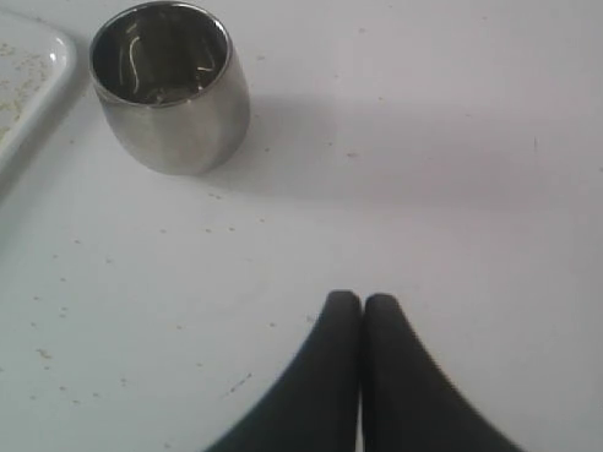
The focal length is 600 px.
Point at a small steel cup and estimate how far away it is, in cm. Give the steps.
Position in the image: (164, 64)
Opposite edges: (142, 5), (201, 171)
Size in the image = sqrt((201 - 142)^2 + (171 - 5)^2) = 176 px
Actual size ≈ 10.0 cm
Depth = focal length * actual size / size in the image = 600 * 10.0 / 176 = 34.1 cm
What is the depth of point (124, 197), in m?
0.376
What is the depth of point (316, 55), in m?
0.444
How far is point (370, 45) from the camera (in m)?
0.451
